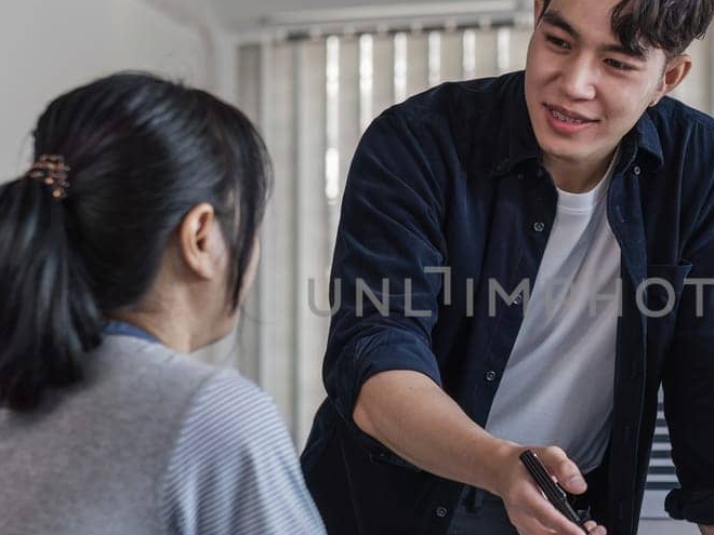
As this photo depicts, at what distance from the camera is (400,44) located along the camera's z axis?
17.7ft

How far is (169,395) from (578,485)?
517 millimetres

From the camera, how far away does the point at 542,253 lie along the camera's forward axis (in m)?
2.03

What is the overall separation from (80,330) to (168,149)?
164mm

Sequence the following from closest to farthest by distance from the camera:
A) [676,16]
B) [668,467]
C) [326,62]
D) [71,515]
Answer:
[71,515] < [676,16] < [668,467] < [326,62]

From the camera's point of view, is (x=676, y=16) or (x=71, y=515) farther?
(x=676, y=16)

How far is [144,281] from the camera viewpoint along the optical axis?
1329 millimetres

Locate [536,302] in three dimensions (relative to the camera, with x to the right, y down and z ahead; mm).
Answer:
(227, 44, 2032)

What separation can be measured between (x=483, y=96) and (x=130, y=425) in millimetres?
1029

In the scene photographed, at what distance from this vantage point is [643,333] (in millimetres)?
1980

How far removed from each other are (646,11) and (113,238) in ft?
2.84

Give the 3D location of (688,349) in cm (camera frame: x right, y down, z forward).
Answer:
(43, 11, 205)

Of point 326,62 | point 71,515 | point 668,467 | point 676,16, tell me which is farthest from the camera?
point 326,62

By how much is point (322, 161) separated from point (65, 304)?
4225 mm

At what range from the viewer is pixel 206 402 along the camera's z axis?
119 centimetres

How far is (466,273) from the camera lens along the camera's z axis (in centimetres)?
203

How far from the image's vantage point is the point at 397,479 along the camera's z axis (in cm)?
204

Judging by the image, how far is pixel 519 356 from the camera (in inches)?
80.6

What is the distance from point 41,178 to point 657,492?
1.85 metres

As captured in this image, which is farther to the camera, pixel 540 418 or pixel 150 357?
pixel 540 418

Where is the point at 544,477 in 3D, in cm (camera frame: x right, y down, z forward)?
(18, 21, 158)

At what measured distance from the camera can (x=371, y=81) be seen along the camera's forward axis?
542 cm

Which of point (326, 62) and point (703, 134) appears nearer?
point (703, 134)
